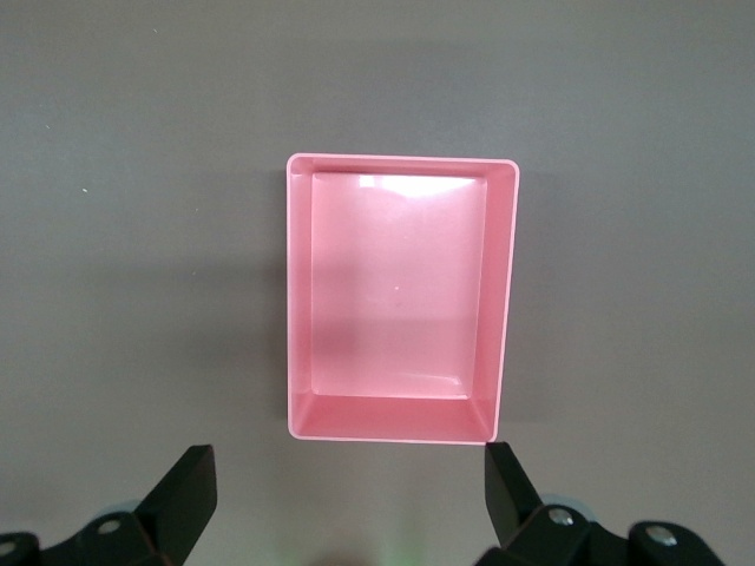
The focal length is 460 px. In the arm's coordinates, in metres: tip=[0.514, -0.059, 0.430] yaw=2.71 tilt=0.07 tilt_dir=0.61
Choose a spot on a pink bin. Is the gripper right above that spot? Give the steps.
Pink bin: pixel (401, 296)
Going straight down, the gripper lands at: (380, 273)
Error right in the image ≈ 0.029 m
Error up in the image ≈ -0.031 m
Image right, in the arm's axes = (cos(yaw), sin(yaw)) = (cos(2.71), sin(2.71)) = (-0.908, 0.418)
Image up, in the arm's axes = (-sin(yaw), cos(yaw)) = (-0.418, -0.908)
Move = error right × image right + error up × image up = 0.029 × (-0.908, 0.418) + (-0.031) × (-0.418, -0.908) = (-0.013, 0.040) m
New position = tip + move = (0.514, -0.059) + (-0.013, 0.040) = (0.501, -0.019) m
Length of the move = √((-0.013)² + 0.040²) = 0.042 m
Lined up (within 0.02 m)? 0.042 ≥ 0.02, so no
